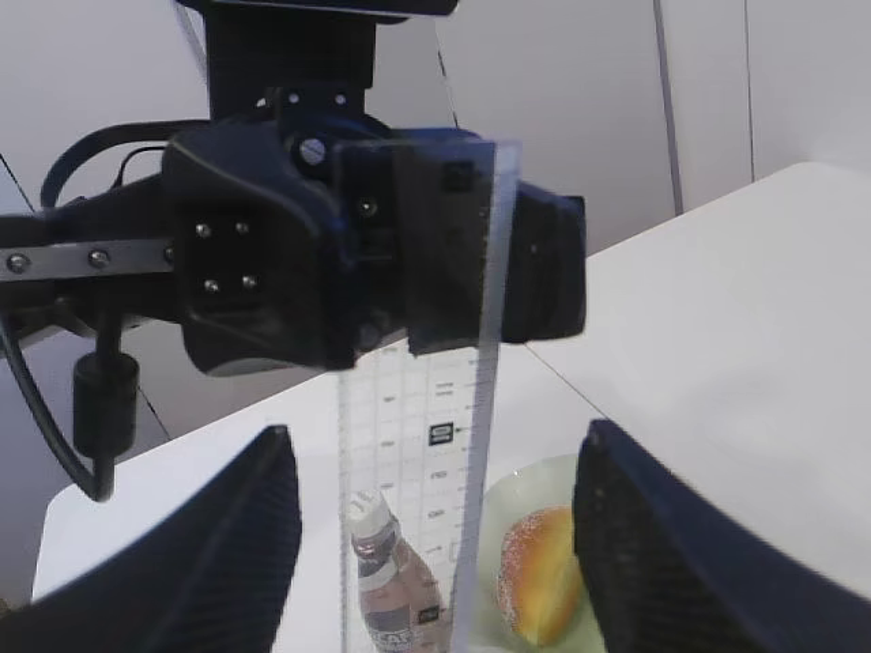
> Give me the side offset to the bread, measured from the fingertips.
right: 3.2 inches
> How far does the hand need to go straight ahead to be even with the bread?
10.0 inches
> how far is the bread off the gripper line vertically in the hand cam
down: 12.4 inches
